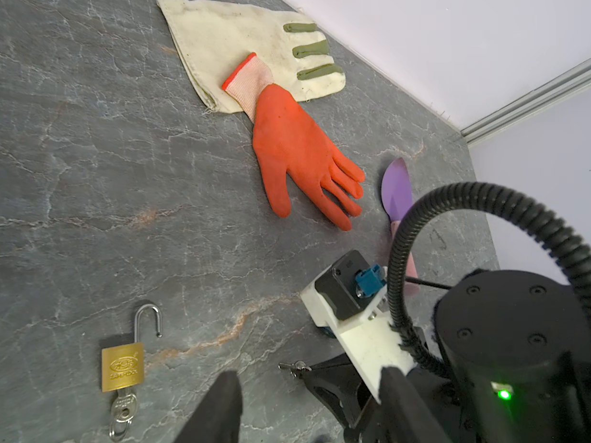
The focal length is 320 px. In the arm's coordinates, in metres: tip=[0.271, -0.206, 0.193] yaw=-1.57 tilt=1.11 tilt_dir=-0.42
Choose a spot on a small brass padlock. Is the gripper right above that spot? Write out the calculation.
Small brass padlock: pixel (121, 358)
Spot straight below the gripper: (130, 392)
Gap right in the picture ≈ -0.013 m
Gap up in the picture ≈ 0.018 m
Picture right, in the arm's axes = (cos(yaw), sin(yaw)) = (cos(-1.57), sin(-1.57)) = (0.001, -1.000)
Picture up, in the arm's axes = (-sin(yaw), cos(yaw)) = (1.000, 0.001)
Move = gap right × picture right + gap up × picture up = -0.013 × (0.001, -1.000) + 0.018 × (1.000, 0.001) = (0.018, 0.013) m
New position = tip + move = (0.271, -0.206) + (0.018, 0.013) = (0.289, -0.193) m
Distance to move = √(0.018² + 0.013²) = 0.022 m
Lined up (within 0.02 m)? 0.022 ≥ 0.02, so no
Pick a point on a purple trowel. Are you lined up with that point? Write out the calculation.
Purple trowel: pixel (395, 183)
Spot straight below the gripper: (130, 392)
Gap right in the picture ≈ 0.312 m
Gap up in the picture ≈ 0.264 m
Picture right, in the arm's axes = (cos(yaw), sin(yaw)) = (cos(-1.57), sin(-1.57)) = (0.001, -1.000)
Picture up, in the arm's axes = (-sin(yaw), cos(yaw)) = (1.000, 0.001)
Move = gap right × picture right + gap up × picture up = 0.312 × (0.001, -1.000) + 0.264 × (1.000, 0.001) = (0.264, -0.312) m
New position = tip + move = (0.271, -0.206) + (0.264, -0.312) = (0.535, -0.518) m
Distance to move = √(0.264² + (-0.312)²) = 0.409 m
Lined up (within 0.02 m)? 0.409 ≥ 0.02, so no
